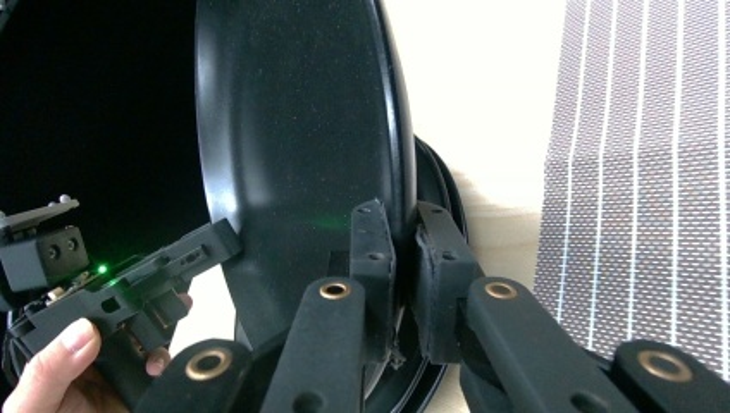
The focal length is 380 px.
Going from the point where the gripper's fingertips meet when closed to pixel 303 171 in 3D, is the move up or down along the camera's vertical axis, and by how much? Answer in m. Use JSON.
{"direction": "up", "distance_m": 0.024}

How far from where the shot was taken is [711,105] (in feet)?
0.468

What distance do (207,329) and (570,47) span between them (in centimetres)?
44.3

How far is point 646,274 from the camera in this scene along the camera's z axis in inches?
5.52

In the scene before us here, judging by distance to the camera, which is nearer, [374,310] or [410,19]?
[374,310]

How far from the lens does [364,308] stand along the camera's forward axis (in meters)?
0.065

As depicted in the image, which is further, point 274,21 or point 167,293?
point 167,293

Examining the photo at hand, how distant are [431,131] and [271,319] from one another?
0.160 meters

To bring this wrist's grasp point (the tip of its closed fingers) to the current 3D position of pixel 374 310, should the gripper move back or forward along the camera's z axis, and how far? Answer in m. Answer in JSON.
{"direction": "back", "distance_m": 0.035}

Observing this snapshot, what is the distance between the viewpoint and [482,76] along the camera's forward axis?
24.1 cm

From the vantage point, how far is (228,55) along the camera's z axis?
0.746 ft

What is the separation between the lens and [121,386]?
0.747 ft

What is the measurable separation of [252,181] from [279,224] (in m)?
0.040

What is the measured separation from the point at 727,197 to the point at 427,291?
5.02 inches

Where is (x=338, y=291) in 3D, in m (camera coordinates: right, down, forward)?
(-0.005, 0.016, 0.071)

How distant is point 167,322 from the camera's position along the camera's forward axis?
9.38 inches

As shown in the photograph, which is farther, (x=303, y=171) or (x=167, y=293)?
(x=167, y=293)

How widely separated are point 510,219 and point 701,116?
0.277ft

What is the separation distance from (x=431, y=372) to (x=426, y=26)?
26.5 centimetres

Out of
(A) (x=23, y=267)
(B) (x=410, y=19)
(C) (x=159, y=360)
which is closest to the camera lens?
(A) (x=23, y=267)

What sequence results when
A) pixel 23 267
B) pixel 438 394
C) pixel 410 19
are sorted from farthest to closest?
1. pixel 410 19
2. pixel 23 267
3. pixel 438 394

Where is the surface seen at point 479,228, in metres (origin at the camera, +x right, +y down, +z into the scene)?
(0.063, 0.012, 0.205)

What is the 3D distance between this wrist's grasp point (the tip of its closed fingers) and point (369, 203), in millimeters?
11

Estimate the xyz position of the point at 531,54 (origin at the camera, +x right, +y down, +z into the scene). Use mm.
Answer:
(97, -88, 216)

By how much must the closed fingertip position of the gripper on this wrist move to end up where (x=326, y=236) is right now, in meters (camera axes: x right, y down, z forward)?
(-0.026, 0.007, 0.057)

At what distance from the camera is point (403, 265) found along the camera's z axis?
88mm

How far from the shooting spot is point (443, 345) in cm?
7.8
